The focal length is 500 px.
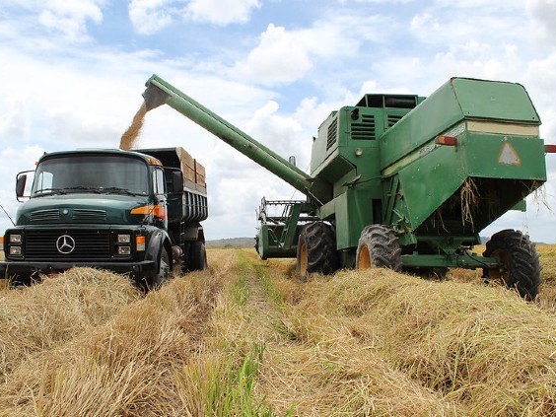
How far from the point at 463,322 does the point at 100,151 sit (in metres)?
6.17

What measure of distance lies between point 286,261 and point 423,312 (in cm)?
1523

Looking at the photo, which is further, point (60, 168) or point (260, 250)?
point (260, 250)

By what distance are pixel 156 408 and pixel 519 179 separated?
507 cm

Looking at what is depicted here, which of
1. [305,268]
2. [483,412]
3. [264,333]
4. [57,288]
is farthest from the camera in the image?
[305,268]

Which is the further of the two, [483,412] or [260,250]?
[260,250]

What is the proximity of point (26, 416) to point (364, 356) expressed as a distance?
2.02 meters

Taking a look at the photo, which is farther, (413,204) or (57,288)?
(413,204)

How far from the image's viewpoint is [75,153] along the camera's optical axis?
25.6ft

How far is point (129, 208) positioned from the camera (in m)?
7.27

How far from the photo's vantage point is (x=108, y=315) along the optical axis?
5237 mm

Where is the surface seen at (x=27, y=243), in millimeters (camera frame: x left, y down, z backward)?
(3437, 486, -6958)

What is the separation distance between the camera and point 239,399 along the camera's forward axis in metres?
2.64

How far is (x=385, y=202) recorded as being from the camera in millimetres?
8451

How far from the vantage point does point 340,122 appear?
8945mm

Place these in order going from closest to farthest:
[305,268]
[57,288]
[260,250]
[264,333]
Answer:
[264,333]
[57,288]
[305,268]
[260,250]

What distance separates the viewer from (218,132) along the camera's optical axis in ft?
37.0

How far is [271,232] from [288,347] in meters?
9.51

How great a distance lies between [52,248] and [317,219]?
23.6 feet

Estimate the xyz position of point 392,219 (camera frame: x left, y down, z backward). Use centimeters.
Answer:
(-182, 17, -794)

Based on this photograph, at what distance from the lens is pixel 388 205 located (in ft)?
26.9

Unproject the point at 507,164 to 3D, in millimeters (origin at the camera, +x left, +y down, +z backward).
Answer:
(-2744, -531, -5991)

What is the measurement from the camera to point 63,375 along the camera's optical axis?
9.16 feet
